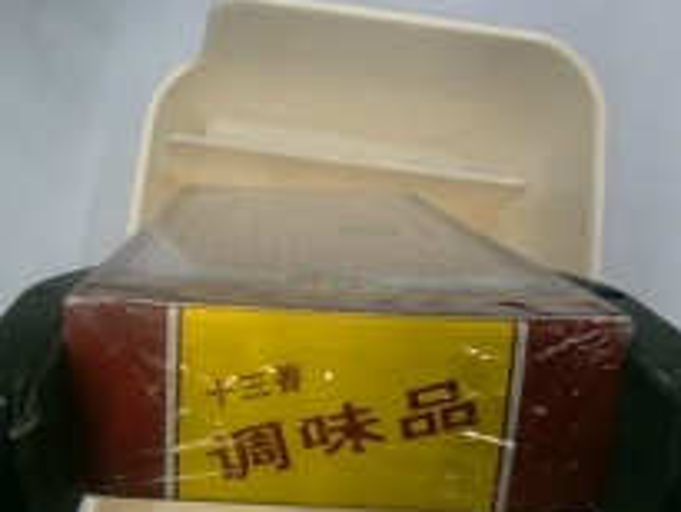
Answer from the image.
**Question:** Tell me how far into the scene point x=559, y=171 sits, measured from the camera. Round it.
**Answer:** Approximately 0.24 metres

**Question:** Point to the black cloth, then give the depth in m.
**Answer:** No black cloth in view, so I can't say.

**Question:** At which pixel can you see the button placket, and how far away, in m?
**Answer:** I'd need a view that shows the button placket, and this one doesn't.

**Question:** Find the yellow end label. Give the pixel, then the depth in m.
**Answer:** x=347, y=403, 0.07 metres

